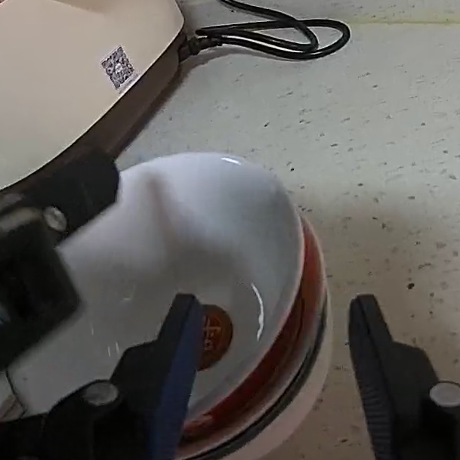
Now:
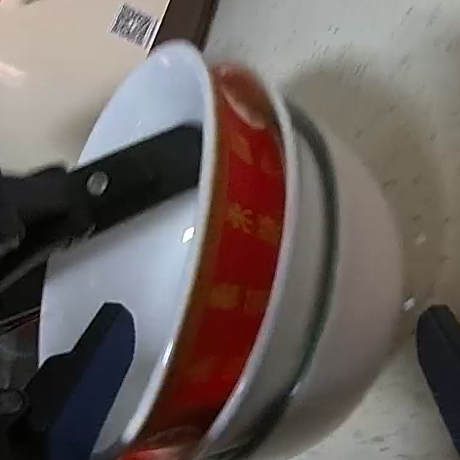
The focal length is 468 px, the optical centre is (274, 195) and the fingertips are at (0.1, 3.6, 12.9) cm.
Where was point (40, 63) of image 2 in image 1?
[29, 59]
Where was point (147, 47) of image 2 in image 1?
[120, 94]
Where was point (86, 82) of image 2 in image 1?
[58, 97]
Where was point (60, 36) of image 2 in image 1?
[59, 44]
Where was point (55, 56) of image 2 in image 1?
[45, 60]
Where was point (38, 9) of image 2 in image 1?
[54, 9]
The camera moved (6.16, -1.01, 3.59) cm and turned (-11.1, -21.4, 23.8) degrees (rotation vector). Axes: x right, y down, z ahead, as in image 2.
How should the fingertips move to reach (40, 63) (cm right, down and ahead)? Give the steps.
In image 1: (29, 59)
Lens distortion: significant, but it mostly cancels in the depth
Corrected for the turn = (29, 59) rotated by (11.1, 21.4, -23.8) degrees = (164, 52)
Disparity in x = 164 − 40 = 124 px
Pixels from centre = 164 − 274 = -110 px
Depth = (focal length × move right − pixels from centre × move ahead) / disparity = (468 × 6.16 − (-110) × 3.59) / 124 = (2882.88 − (-394.9)) / 124 = 3277.78 / 124 = 26.4 cm
Right of the camera ≈ -14.9 cm
Down from the camera ≈ -8.4 cm
Offset = (right, down, depth) − fingertips = (-14.9, -8.4, 26.4) − (0.1, 3.6, 12.9) = (-15.0, -12.0, 13.5) cm
If I closed now, would that point be between the fingertips? no
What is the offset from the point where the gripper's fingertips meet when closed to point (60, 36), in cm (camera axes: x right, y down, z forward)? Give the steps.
In image 1: (59, 44)
Lens distortion: significant, but it mostly cancels in the depth
Corrected for the turn = (59, 44) rotated by (11.1, 21.4, -23.8) degrees = (179, 25)
Disparity in x = 179 − 60 = 119 px
Pixels from centre = 179 − 274 = -95 px
Depth = (focal length × move right − pixels from centre × move ahead) / disparity = (468 × 6.16 − (-95) × 3.59) / 119 = (2882.88 − (-341.05)) / 119 = 3223.93 / 119 = 27.1 cm
Right of the camera ≈ -14.0 cm
Down from the camera ≈ -10.4 cm
Offset = (right, down, depth) − fingertips = (-14.0, -10.4, 27.1) − (0.1, 3.6, 12.9) = (-14.1, -14.0, 14.2) cm
If I closed now, would that point be between the fingertips? no
